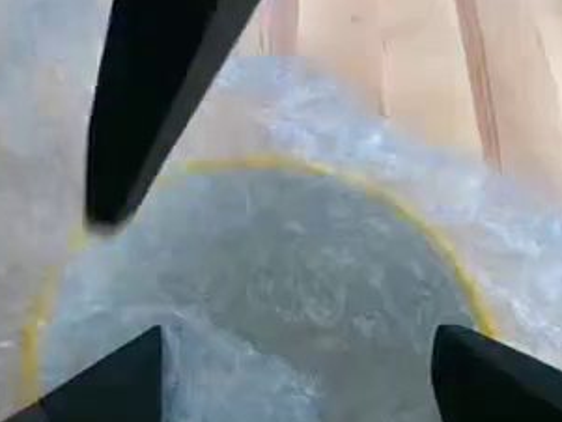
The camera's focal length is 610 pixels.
Prompt: Between pixel x=549, y=407 and pixel x=521, y=34, which is further from where the shot was taken? Tell me briefly.
Response: The more distant is pixel x=521, y=34.

Prompt: Camera-to-pixel x=146, y=30 range? Tell me briefly.
Response: I'd say 77 mm.

Prompt: Can you tell how far pixel x=49, y=200 is from the camera? Tell me briefly.
Response: 222 mm from the camera.

